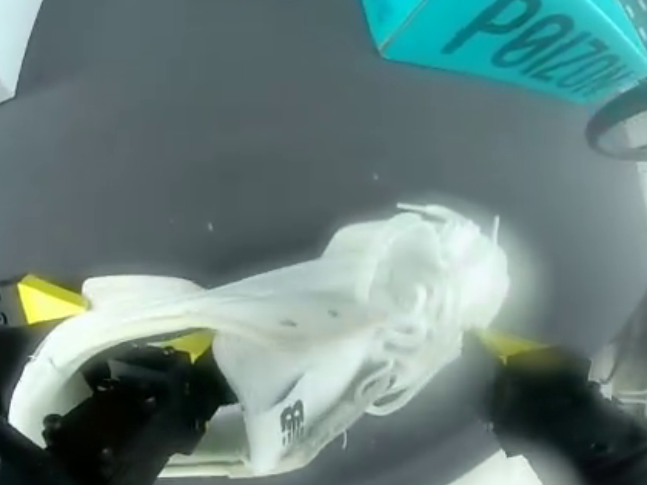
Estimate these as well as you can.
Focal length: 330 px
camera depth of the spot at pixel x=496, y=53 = 24 cm
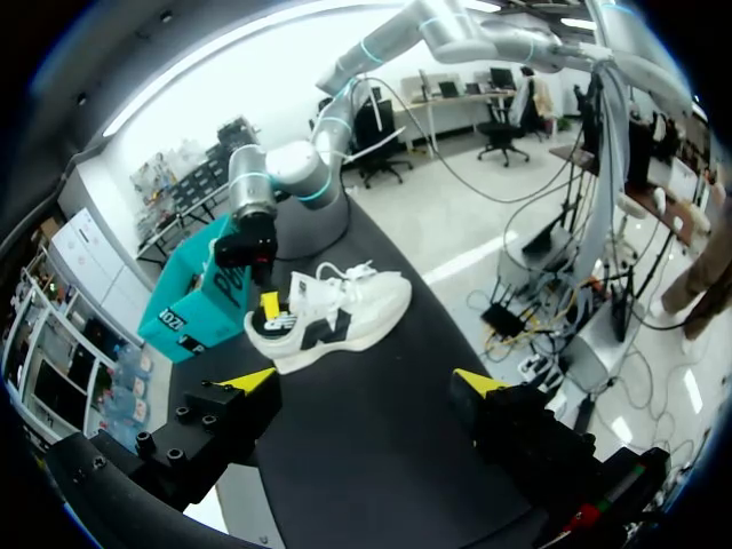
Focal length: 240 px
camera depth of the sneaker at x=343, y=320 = 38 cm
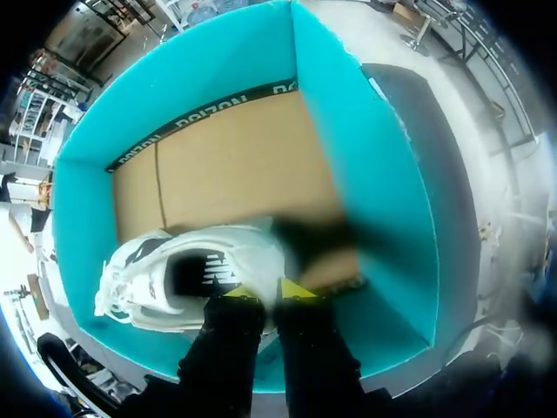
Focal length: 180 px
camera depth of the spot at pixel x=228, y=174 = 23 cm
